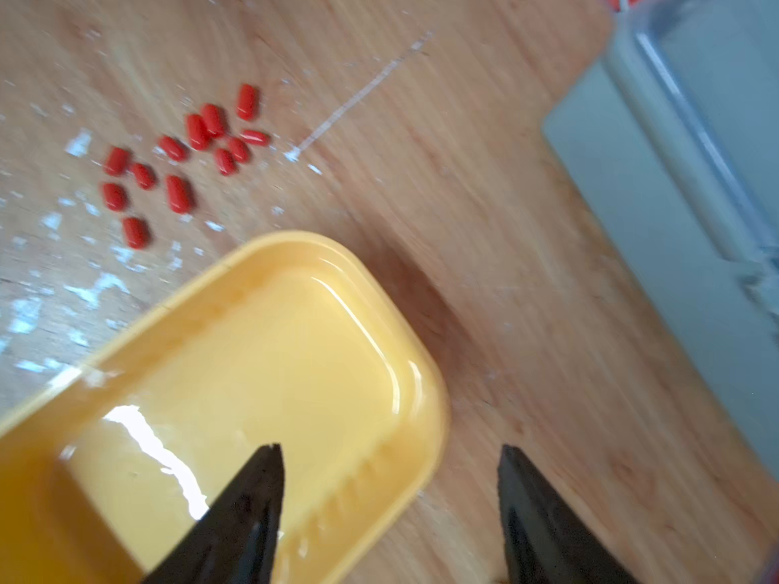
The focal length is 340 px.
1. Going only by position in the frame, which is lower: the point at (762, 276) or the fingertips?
the fingertips
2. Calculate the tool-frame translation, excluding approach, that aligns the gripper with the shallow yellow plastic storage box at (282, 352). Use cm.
8.7 centimetres left, 6.8 centimetres down
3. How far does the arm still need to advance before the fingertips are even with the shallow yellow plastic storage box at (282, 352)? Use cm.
~13.6 centimetres
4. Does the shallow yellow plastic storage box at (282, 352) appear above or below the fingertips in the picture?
above
